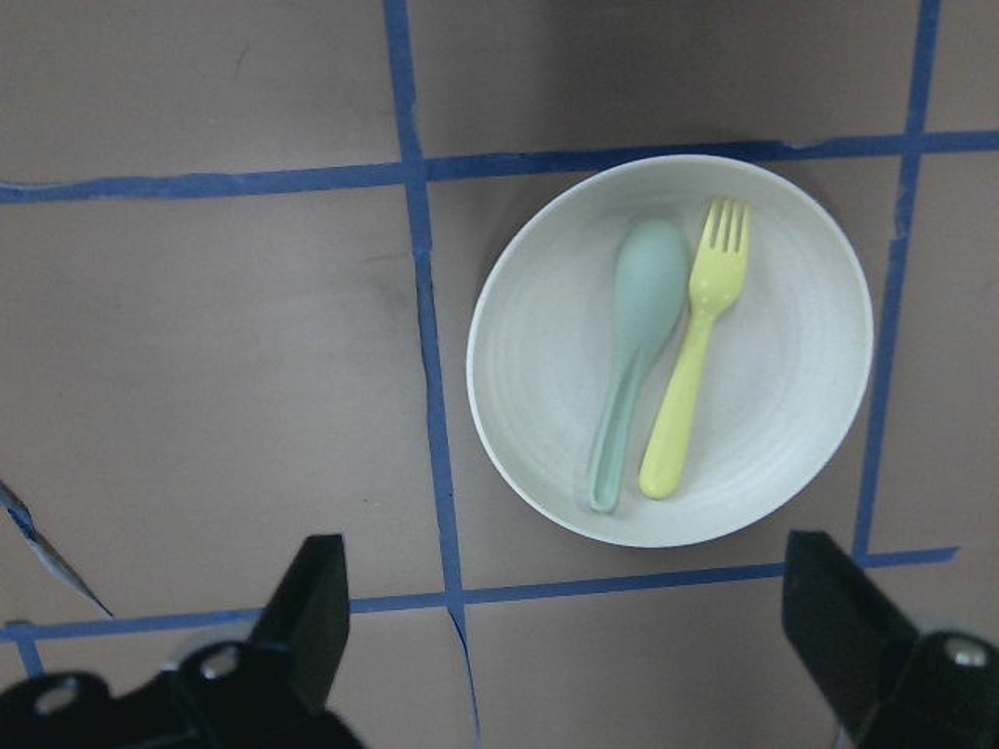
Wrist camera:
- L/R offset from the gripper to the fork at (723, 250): right: 3.3 inches
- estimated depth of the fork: 13.6 inches
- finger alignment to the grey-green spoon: right: 2.0 inches and up: 2.0 inches
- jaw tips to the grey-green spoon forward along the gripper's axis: 8.1 inches
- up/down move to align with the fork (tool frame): up: 2.2 inches
